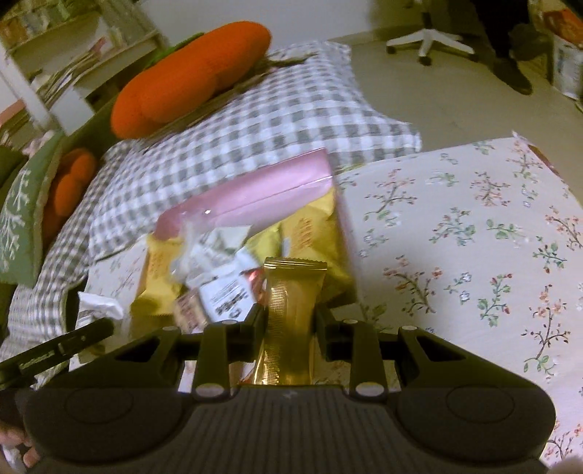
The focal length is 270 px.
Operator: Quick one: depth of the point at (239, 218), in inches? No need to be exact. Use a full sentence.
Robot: From the viewpoint of this photo, the point at (239, 218) is 14 inches away.
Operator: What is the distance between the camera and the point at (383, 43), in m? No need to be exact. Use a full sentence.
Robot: The point at (383, 43) sits 1.43 meters from the camera.
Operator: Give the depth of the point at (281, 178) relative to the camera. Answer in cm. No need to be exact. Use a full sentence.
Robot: The distance between the lens and the point at (281, 178) is 33 centimeters.
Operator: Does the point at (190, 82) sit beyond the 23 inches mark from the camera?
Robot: No
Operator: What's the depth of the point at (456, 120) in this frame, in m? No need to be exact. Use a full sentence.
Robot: The point at (456, 120) is at a depth of 0.79 meters.
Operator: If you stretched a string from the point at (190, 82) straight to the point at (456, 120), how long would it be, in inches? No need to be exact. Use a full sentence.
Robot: distance from the point at (190, 82) to the point at (456, 120) is roughly 36 inches
